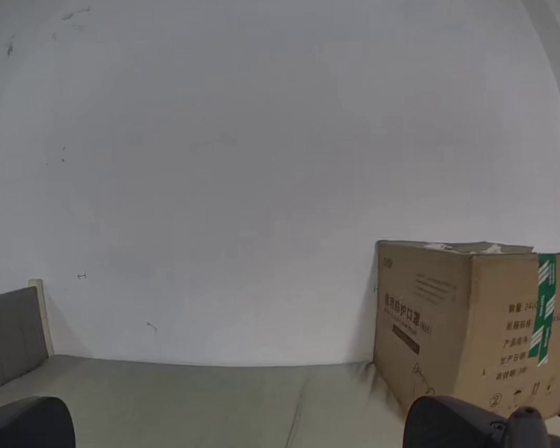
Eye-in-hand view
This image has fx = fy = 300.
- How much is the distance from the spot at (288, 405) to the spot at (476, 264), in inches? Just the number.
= 26.6
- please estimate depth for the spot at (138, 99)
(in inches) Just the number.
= 44.6
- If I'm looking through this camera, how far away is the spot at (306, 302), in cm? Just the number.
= 113.7
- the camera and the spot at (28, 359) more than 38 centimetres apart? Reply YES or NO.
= YES
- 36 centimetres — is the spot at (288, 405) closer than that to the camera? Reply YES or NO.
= NO
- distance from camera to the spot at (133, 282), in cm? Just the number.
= 111.0
